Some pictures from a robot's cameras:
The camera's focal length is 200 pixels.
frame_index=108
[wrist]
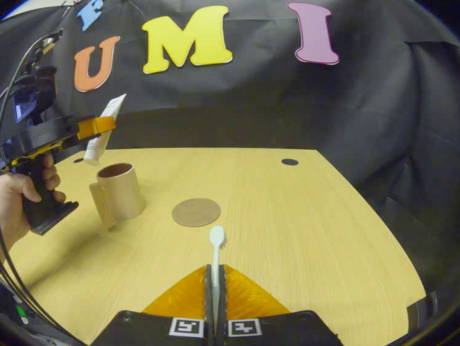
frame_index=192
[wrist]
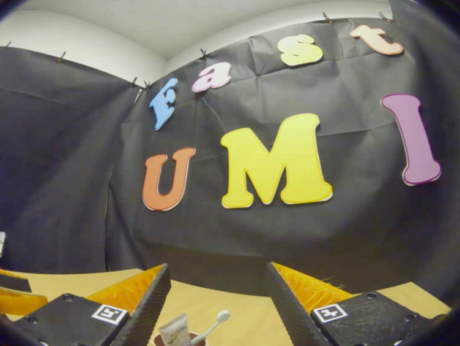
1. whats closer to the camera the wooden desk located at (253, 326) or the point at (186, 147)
the wooden desk located at (253, 326)
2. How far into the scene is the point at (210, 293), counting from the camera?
about 56.4cm
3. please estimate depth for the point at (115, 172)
about 122.4cm
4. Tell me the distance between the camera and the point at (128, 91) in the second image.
about 140.7cm
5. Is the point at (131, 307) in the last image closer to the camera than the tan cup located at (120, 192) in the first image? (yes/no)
yes
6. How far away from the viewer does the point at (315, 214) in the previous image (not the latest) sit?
about 34.9cm
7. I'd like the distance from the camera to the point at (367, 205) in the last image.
about 43.3cm
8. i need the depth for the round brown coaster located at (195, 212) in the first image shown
about 37.1cm
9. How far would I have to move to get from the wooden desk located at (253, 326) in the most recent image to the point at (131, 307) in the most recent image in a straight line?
about 44.5cm
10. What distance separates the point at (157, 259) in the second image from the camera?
about 76.2cm
